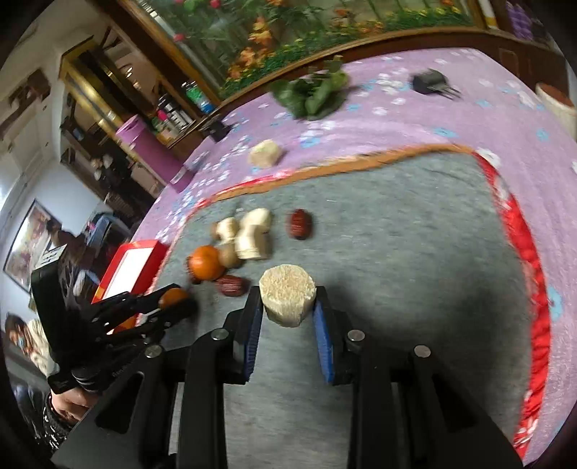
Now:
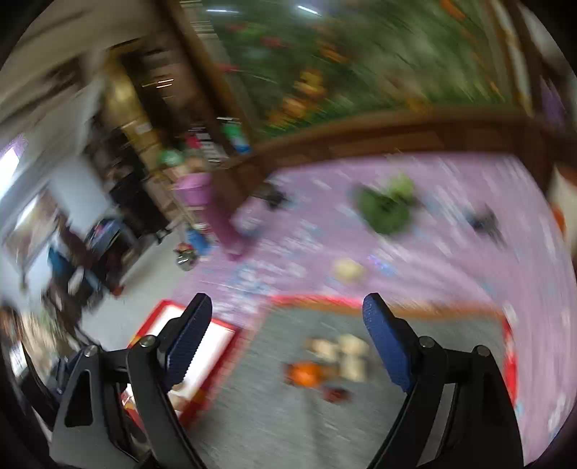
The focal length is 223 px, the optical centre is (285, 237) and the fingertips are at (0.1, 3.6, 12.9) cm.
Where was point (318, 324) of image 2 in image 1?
[232, 211]
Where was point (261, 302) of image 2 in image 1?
[190, 214]
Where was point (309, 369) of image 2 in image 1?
[199, 253]
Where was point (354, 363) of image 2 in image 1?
[249, 234]
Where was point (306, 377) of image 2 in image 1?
[195, 262]
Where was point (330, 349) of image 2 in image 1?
[227, 227]
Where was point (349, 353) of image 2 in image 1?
[246, 224]
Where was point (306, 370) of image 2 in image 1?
[196, 255]
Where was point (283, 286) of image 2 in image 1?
[210, 193]
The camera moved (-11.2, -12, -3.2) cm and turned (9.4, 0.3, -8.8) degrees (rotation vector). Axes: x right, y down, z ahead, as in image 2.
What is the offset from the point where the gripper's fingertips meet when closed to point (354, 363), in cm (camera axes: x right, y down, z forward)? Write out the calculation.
Match in image 1: (249, 234)
Lens distortion: too large to triangulate
Depth by eye ~ 21.4 cm
Right of the camera ~ 7.8 cm
Down from the camera ~ 14.3 cm
From the fingertips = (right, down, depth) - fingertips = (7.8, 14.3, 21.4) - (0.1, 3.6, 12.9) = (7.7, 10.7, 8.5) cm
Between the fingers? no
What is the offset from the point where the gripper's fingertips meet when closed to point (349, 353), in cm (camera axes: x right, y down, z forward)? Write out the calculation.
Match in image 1: (246, 224)
Lens distortion: too large to triangulate
Depth by eye ~ 23.1 cm
Right of the camera ~ 7.6 cm
Down from the camera ~ 13.7 cm
From the fingertips = (right, down, depth) - fingertips = (7.6, 13.7, 23.1) - (0.1, 3.6, 12.9) = (7.5, 10.1, 10.2) cm
Between the fingers? no
